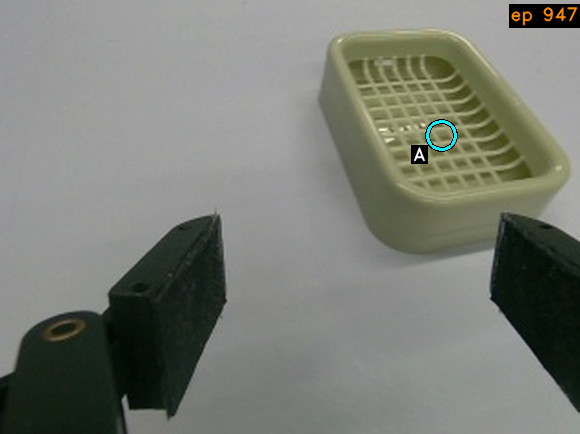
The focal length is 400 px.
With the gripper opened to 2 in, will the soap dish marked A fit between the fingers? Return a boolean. false
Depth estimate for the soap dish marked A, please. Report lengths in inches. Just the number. 7.7
